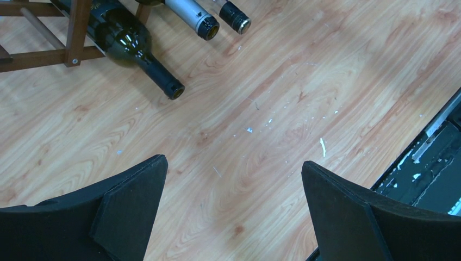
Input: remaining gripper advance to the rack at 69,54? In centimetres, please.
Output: That'd be 21.0 cm.
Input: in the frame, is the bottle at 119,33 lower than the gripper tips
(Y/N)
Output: N.
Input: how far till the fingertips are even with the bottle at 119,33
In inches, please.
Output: Approximately 9.5 in.
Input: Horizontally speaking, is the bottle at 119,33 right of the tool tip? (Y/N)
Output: N
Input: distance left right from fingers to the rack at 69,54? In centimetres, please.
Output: For the rack at 69,54: 23.6 cm left.
